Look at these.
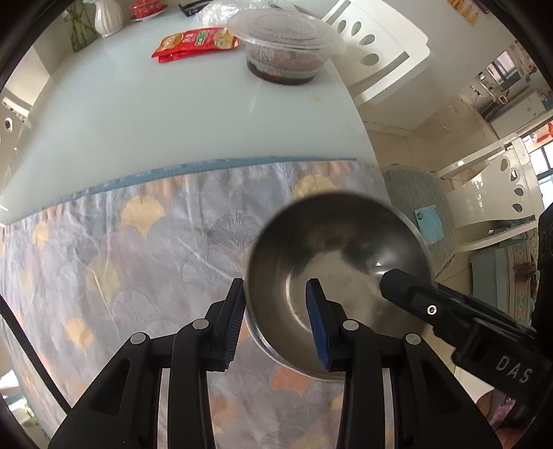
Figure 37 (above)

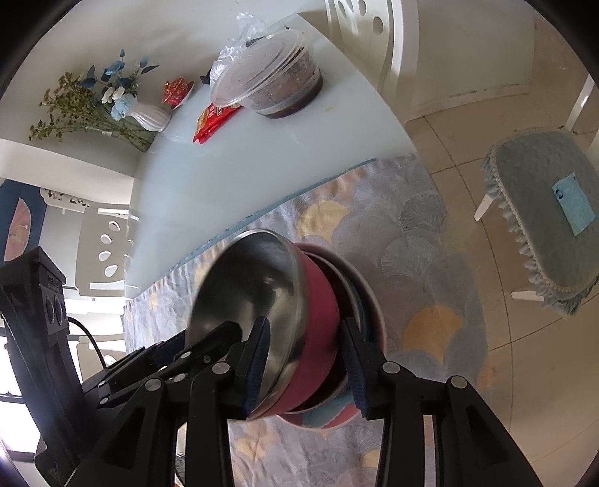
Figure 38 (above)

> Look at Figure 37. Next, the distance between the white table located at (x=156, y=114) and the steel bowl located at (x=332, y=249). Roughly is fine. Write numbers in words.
Twenty-six centimetres
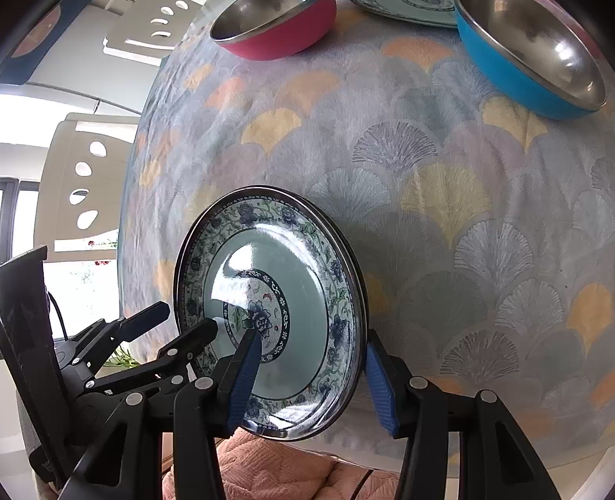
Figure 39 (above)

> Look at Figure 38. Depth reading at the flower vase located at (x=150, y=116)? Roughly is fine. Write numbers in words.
Forty-nine centimetres
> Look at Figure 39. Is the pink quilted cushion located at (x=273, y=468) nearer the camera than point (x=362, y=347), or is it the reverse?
Point (x=362, y=347)
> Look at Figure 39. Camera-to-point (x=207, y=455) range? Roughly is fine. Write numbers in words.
Four centimetres
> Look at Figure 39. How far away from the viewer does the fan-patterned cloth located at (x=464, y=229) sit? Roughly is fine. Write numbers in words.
Twelve centimetres
